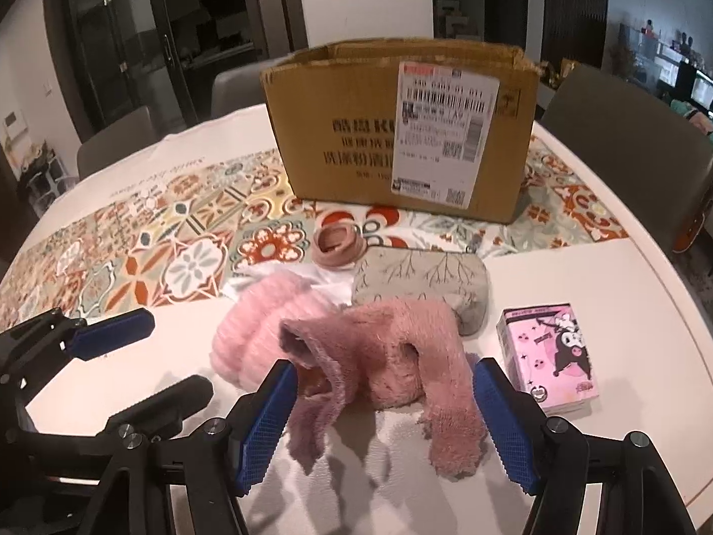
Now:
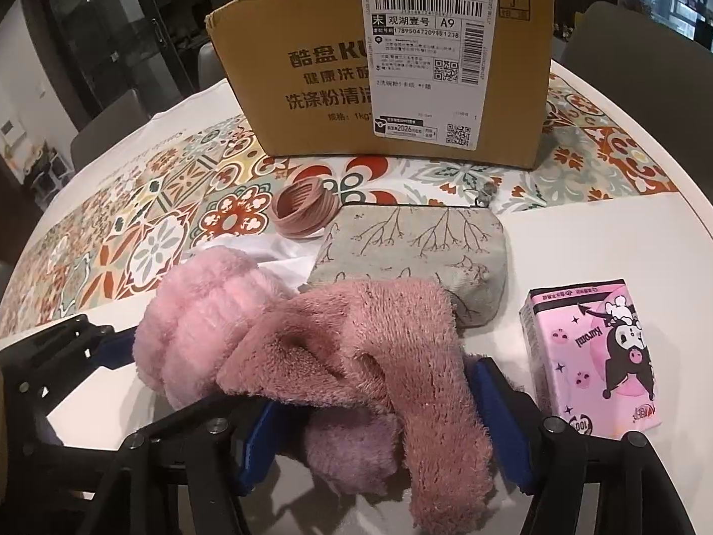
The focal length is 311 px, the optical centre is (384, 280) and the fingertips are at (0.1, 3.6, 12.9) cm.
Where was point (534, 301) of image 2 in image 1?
[506, 317]
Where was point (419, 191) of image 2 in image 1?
[423, 238]
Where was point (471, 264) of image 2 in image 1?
[464, 292]
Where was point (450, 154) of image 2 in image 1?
[447, 210]
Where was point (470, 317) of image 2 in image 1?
[464, 327]
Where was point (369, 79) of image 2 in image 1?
[393, 149]
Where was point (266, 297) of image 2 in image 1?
[325, 310]
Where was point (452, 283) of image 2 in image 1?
[453, 304]
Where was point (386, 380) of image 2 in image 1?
[420, 359]
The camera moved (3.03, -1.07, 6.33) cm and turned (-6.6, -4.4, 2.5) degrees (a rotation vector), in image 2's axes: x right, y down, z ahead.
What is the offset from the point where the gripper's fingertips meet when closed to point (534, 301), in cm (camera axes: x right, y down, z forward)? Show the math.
Match in image 1: (506, 317)
Lens distortion: small
With the camera's turn undone = (506, 317) rotated by (6.6, 4.4, -2.5) degrees = (534, 276)
Parallax in y = 276 - 301 = -25 px
Pixels from centre = 276 - 280 = -4 px
Depth = (focal length * move down - pixels from centre * move ahead) / parallax = (311 * (-1.07) - (-4) * 6.33) / (-25) = (-332.77 - (-25.32)) / (-25) = -307.45 / (-25) = 12.3 cm
Right of the camera ≈ 6.5 cm
Down from the camera ≈ 0.9 cm
From the fingertips = (right, down, depth) - fingertips = (6.5, 0.9, 12.3) - (0.1, 3.6, 12.9) = (6.4, -2.7, -0.6) cm
Between the fingers? no
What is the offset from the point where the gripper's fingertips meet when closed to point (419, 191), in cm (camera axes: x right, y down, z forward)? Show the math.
Match in image 1: (423, 238)
Lens distortion: small
With the camera's turn undone = (423, 238) rotated by (6.6, 4.4, -2.5) degrees = (446, 198)
Parallax in x = 446 - 419 = 27 px
Pixels from centre = 446 - 384 = 62 px
Depth = (focal length * move right - pixels from centre * move ahead) / parallax = (311 * 3.03 - 62 * 6.33) / 27 = (942.33 - 392.46) / 27 = 549.87 / 27 = 20.4 cm
Right of the camera ≈ 2.4 cm
Down from the camera ≈ -6.1 cm
From the fingertips = (right, down, depth) - fingertips = (2.4, -6.1, 20.4) - (0.1, 3.6, 12.9) = (2.3, -9.7, 7.5) cm
Between the fingers? no
